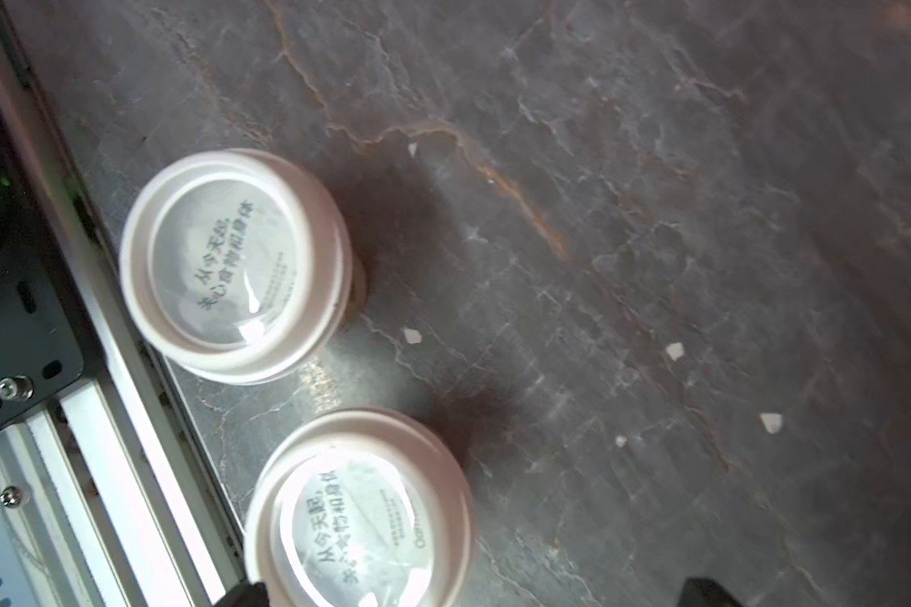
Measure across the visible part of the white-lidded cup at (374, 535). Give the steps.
Actual span ~ 6.8 cm
Endpoints: (245, 535), (473, 535)
Span in the image = 473 - 245 = 228 px
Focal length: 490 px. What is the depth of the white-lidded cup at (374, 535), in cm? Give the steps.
Distance = focal length * actual span / span in the image = 490 * 6.8 / 228 = 14.6 cm
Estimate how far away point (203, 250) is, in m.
0.165
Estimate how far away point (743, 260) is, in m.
0.210
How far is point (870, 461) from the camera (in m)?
0.204
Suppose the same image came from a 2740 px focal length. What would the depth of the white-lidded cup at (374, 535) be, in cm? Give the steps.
Distance = focal length * actual span / span in the image = 2740 * 6.8 / 228 = 81.7 cm
